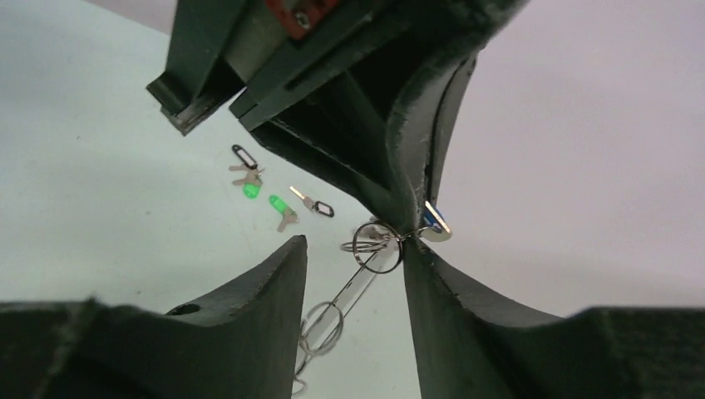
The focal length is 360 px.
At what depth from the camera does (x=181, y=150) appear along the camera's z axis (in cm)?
46.4

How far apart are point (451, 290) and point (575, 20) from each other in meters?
0.705

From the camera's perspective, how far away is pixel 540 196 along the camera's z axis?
626mm

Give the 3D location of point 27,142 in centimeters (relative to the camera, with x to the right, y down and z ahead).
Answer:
(-30.6, -5.4, 33.0)

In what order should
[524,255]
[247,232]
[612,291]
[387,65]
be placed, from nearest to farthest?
[387,65] → [247,232] → [612,291] → [524,255]

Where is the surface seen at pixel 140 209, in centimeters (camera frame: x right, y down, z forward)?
(-22.7, 0.9, 37.6)

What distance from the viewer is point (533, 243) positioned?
63.1 cm

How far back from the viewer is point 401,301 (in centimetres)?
64.0

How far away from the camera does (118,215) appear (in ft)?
1.163

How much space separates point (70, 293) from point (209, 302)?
0.298m

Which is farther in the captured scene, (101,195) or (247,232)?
(247,232)

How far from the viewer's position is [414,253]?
0.119m

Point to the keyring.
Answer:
(378, 247)

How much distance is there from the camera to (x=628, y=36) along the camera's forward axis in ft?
1.834

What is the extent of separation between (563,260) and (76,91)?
2.407 ft

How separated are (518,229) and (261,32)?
0.659 m

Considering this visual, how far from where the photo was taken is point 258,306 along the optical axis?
7.6 cm

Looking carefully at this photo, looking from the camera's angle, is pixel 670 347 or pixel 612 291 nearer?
pixel 670 347
